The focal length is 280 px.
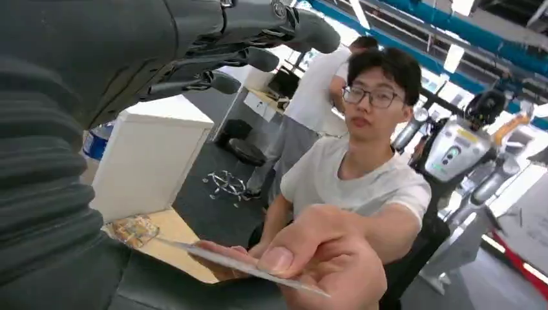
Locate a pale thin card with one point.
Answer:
(241, 265)

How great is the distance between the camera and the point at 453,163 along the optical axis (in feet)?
5.66

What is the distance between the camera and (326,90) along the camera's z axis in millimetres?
1914

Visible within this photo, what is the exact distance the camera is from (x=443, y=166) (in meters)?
1.73
